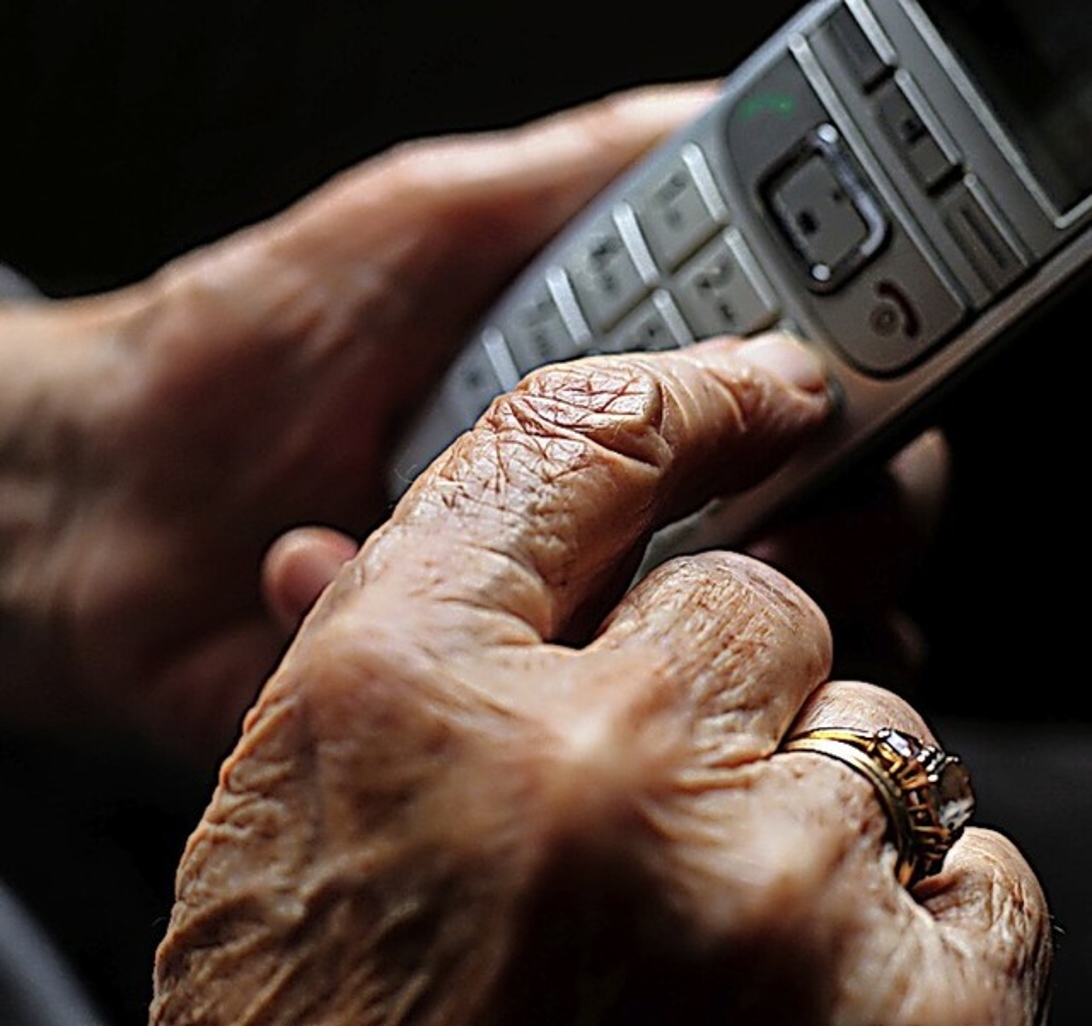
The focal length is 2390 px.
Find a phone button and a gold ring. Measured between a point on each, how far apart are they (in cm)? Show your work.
Phone button: pixel (824, 209), depth ~ 32.7 cm
Gold ring: pixel (905, 789), depth ~ 25.9 cm
Gap in the image plane ~ 7.2 cm
Depth gap = 32.7 - 25.9 = 6.8 cm
Straight-line distance = sqrt(gap in the image plane**2 + depth gap**2) = sqrt(7.2**2 + 6.8**2) = 9.9 cm
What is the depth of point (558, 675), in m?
0.251
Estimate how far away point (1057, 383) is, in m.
0.429
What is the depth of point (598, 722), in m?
0.245
